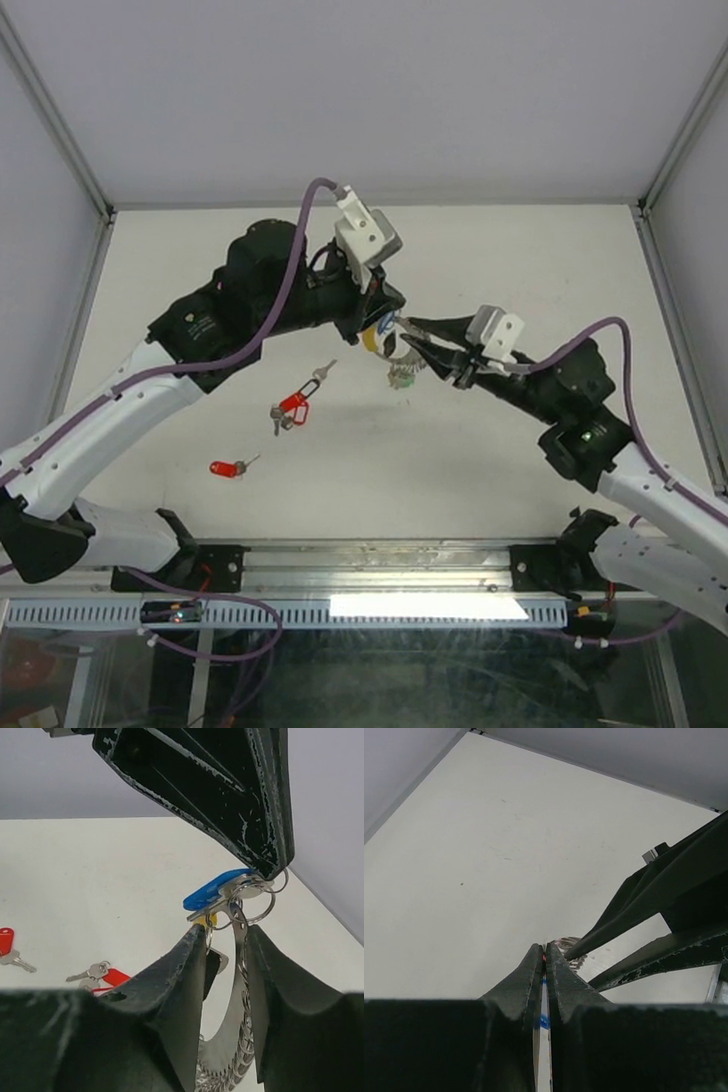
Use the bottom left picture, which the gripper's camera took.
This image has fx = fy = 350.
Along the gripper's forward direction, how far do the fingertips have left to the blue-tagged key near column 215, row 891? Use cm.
1.7
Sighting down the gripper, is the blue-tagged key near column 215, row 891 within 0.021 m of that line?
yep
